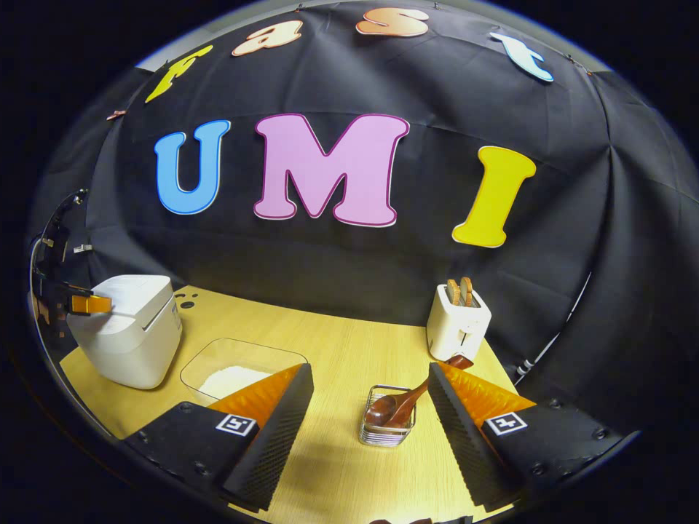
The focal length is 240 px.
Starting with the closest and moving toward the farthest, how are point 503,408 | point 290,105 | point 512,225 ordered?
point 503,408 → point 290,105 → point 512,225

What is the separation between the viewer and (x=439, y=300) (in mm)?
543

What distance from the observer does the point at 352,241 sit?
57.0cm

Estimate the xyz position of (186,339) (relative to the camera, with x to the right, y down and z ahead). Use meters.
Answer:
(-0.458, 0.236, 0.493)

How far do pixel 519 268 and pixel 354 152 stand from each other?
1.804 ft

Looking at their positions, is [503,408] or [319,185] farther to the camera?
[319,185]

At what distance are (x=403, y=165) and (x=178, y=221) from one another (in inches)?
27.11

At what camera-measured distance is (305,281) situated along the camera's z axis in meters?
0.65

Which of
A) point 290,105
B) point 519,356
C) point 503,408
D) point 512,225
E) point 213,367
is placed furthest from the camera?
point 519,356

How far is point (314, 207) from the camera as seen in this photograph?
0.53 metres

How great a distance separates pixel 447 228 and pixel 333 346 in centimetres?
43.8

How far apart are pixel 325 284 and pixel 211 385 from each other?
1.390 ft

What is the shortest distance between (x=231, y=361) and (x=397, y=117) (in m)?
0.69

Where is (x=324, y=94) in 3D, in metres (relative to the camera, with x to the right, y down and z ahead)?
(-0.066, -0.437, 0.399)

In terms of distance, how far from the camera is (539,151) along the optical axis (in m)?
0.37

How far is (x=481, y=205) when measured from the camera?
1.576 feet

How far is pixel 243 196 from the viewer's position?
1.752 ft

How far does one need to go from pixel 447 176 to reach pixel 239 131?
52.1 cm

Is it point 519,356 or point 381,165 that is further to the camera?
point 519,356

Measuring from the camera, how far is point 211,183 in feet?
1.68

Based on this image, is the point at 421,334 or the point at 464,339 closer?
the point at 464,339

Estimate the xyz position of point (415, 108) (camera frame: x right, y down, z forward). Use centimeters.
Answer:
(13.9, -39.4, 39.7)

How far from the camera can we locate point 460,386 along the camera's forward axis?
96 mm
